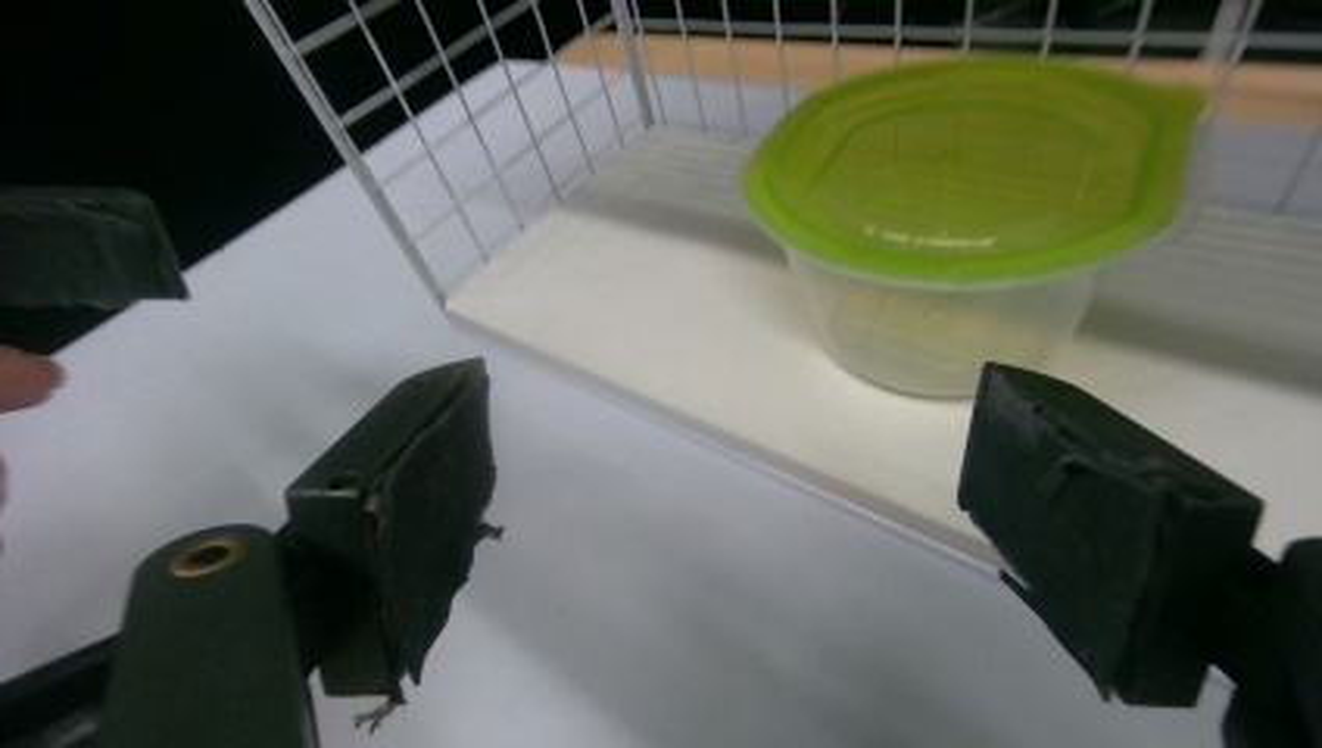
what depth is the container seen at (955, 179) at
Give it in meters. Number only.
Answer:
0.173
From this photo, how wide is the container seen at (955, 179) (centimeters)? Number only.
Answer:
9.0
